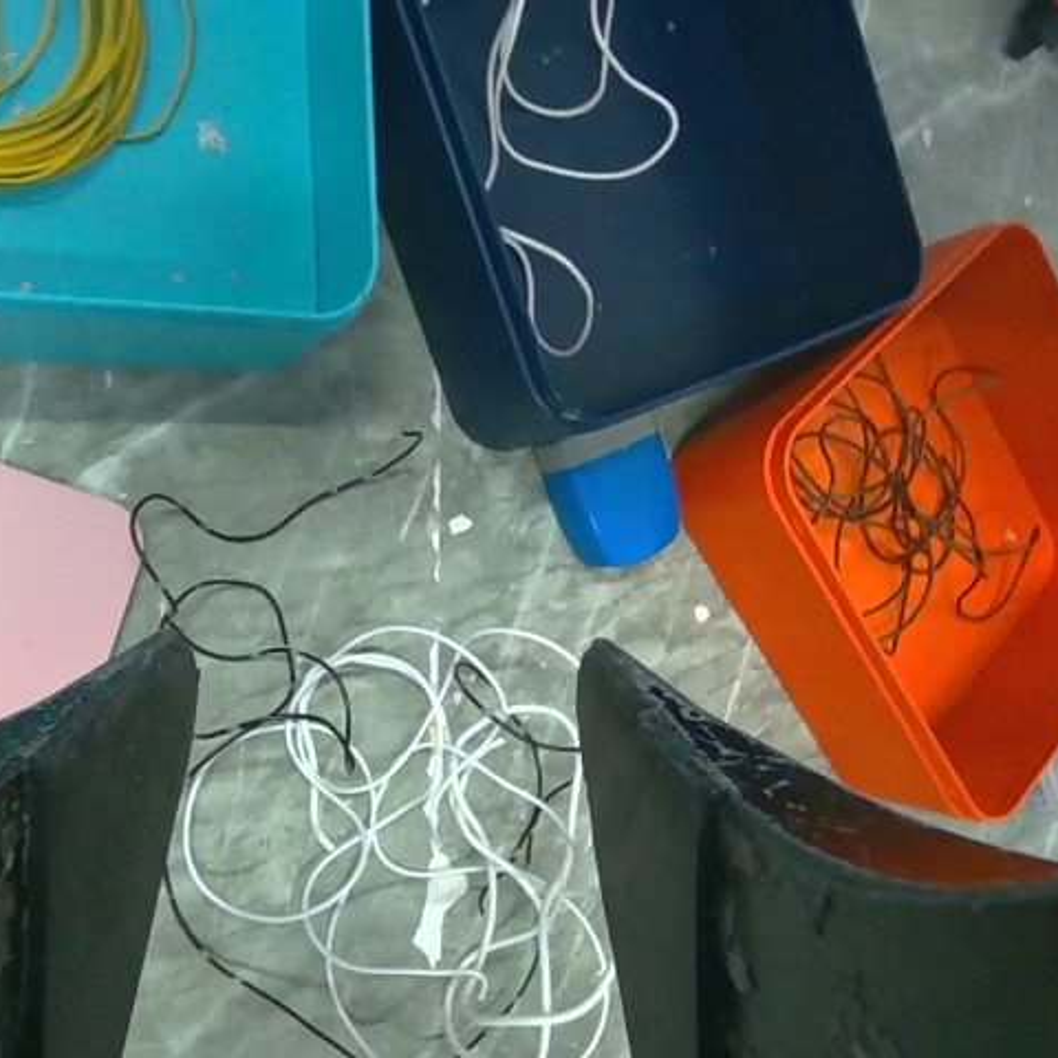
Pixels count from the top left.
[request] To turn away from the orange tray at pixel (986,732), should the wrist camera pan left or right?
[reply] left
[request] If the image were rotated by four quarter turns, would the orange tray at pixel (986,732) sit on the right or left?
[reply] right
